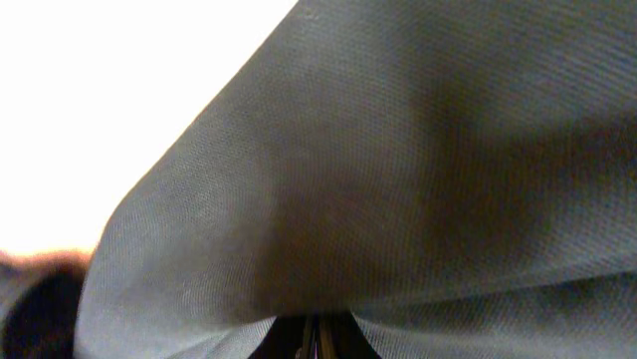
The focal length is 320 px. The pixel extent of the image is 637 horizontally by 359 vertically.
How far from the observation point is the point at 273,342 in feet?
0.193
